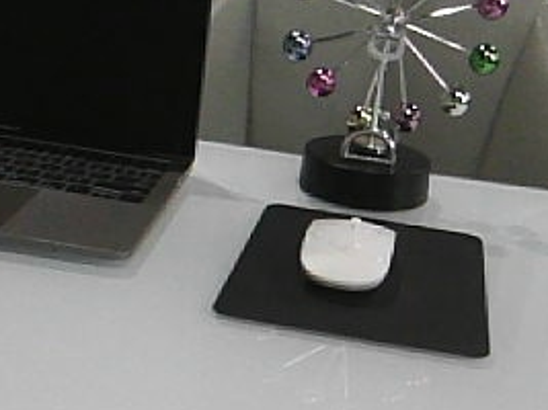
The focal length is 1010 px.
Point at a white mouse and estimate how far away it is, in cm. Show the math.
Position in the image: (343, 251)
Endpoints: (302, 244), (390, 262)
Apparent size = √((390 - 302)² + (262 - 244)²) = 90 px
Real size ≈ 5.7 cm
Depth = focal length × real size / apparent size = 1010 × 5.7 / 90 = 64.0 cm
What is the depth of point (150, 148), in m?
0.814
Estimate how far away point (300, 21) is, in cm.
104.7
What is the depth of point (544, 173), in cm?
95.6
